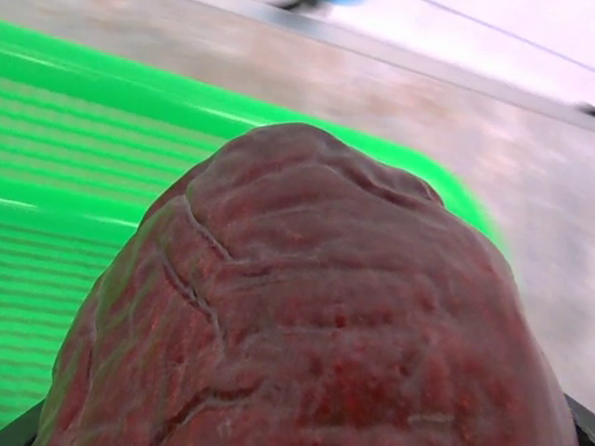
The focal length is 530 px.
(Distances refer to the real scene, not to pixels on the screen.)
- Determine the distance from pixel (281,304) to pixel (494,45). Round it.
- about 51 cm
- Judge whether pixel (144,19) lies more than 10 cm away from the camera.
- yes
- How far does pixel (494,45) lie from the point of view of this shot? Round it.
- about 50 cm
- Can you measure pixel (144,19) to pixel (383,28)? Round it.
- about 22 cm
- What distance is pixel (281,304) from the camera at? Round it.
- about 7 cm
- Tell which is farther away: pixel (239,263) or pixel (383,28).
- pixel (383,28)
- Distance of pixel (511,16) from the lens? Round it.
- about 47 cm
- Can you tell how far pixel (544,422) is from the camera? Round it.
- about 6 cm
